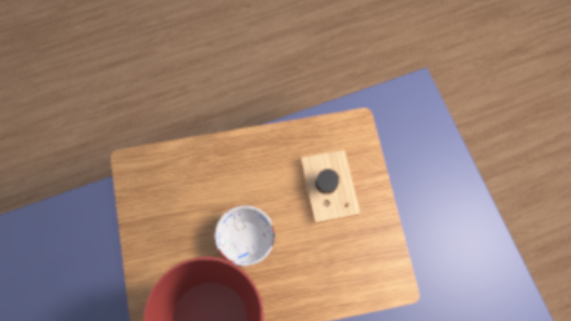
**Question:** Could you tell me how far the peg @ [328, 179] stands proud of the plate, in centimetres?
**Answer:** 2.8cm.

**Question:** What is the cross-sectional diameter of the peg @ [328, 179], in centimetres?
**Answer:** 4.1cm.

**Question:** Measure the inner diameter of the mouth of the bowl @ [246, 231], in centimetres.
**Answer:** 9.5cm.

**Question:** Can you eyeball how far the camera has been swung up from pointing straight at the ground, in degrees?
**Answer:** 17 deg.

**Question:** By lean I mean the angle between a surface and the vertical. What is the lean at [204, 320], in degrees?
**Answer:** 90 deg.

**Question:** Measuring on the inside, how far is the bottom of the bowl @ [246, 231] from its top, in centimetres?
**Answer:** 3.9cm.

